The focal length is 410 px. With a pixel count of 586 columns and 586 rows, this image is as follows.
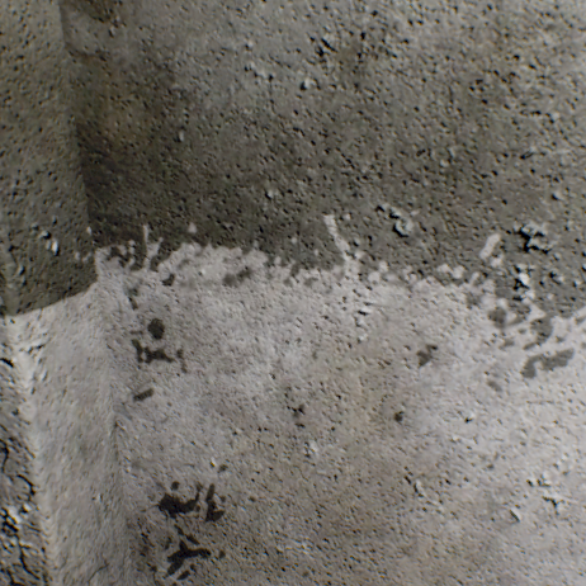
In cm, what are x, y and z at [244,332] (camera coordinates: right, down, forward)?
(-9, 7, 76)

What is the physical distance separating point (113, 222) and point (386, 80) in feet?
1.74

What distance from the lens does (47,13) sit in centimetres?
62

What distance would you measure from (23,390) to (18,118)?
40 cm

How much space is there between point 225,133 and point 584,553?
3.28ft

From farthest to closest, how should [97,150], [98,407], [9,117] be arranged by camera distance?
[98,407] → [97,150] → [9,117]

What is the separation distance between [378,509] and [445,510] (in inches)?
4.9

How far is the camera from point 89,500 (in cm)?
72

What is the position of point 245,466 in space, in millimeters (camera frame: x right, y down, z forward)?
(-98, 346, 813)

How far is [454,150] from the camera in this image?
665mm

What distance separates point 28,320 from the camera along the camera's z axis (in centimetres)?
57

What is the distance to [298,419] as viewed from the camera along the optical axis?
0.78m

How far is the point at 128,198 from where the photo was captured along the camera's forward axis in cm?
72

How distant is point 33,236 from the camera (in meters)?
0.59

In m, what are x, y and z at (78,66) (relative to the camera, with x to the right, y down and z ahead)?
(-0.37, -0.39, 0.67)

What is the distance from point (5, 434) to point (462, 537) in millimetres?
826

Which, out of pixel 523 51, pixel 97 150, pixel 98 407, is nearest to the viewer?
pixel 523 51

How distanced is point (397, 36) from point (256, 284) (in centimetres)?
46

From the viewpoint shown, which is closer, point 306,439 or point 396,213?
point 396,213

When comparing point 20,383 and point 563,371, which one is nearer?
point 20,383

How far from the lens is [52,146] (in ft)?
2.07

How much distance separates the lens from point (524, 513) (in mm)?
788

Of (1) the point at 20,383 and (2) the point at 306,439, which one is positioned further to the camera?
(2) the point at 306,439
